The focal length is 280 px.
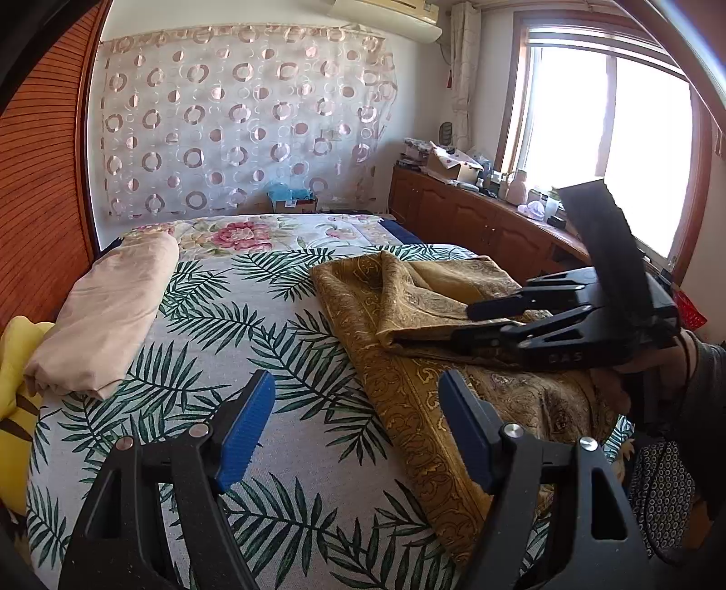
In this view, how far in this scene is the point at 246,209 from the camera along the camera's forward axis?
1797 millimetres

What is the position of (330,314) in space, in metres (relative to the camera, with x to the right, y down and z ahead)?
(-0.025, 0.009, 0.283)

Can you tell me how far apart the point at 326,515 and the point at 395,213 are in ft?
7.22

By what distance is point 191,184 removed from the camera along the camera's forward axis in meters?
1.53

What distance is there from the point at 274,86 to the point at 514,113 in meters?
1.61

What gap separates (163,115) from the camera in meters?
1.17

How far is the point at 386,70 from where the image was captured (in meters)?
1.52

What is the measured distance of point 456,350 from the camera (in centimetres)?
17.3

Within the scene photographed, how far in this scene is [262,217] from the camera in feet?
4.03

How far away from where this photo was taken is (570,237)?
111.4cm

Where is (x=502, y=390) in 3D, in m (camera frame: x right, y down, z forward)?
(0.109, 0.063, 0.181)

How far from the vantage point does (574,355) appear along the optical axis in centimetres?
10.8

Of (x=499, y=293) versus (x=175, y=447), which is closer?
(x=175, y=447)

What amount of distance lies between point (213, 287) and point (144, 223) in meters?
1.87

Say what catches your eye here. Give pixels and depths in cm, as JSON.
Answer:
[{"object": "gold patterned cloth", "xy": [422, 409], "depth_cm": 17.0}, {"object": "bed", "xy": [310, 439], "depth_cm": 17.8}]

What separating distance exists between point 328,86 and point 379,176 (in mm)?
826

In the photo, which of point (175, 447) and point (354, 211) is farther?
point (354, 211)

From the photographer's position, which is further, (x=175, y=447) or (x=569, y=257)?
(x=569, y=257)
